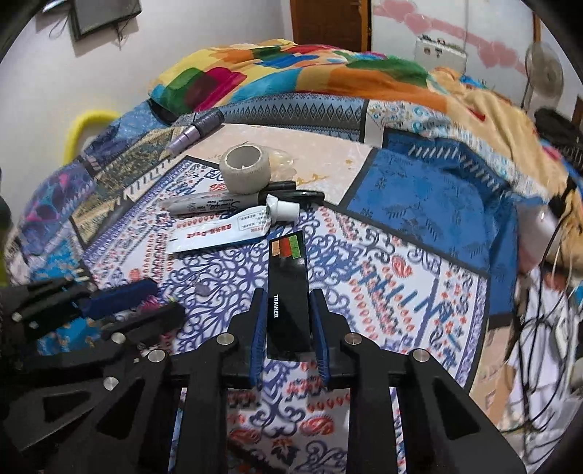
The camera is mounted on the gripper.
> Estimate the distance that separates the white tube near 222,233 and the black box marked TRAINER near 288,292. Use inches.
2.6 inches
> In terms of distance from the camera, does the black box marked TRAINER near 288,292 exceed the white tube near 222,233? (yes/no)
no
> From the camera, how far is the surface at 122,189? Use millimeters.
228 millimeters
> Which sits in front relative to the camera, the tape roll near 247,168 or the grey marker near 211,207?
the tape roll
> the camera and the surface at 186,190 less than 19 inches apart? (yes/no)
yes
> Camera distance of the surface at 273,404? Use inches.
3.7 inches
